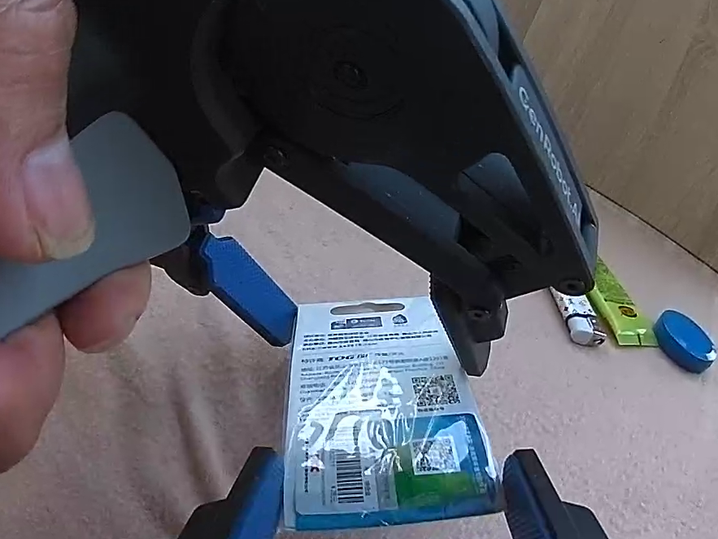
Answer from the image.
<question>When you look at this picture and think about how far things are from the camera, which would you say is nearer, the packet near (386, 442) or the wooden board near (711, 60)? Return JSON.</question>
<answer>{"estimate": "packet"}</answer>
<question>Determine whether the packet near (386, 442) is narrower than 10 cm. Return JSON.</question>
<answer>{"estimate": true}</answer>
